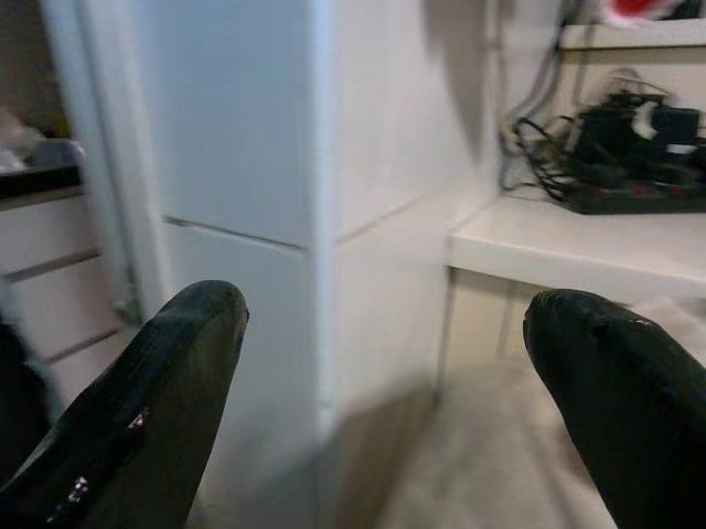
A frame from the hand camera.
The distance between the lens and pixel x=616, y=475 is 7.1 centimeters.
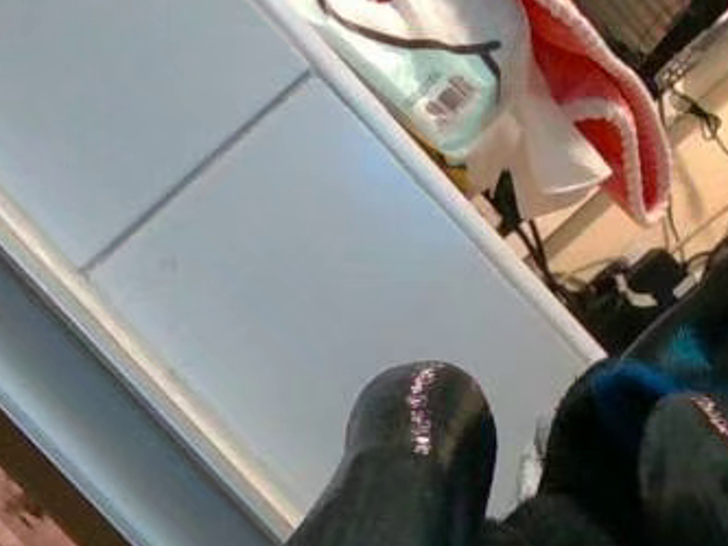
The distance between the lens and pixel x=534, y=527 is 10.1 centimeters.
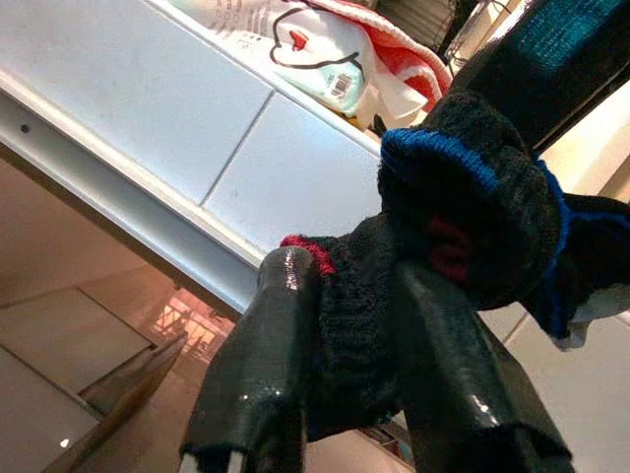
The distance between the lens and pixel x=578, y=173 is 55.2 centimeters.
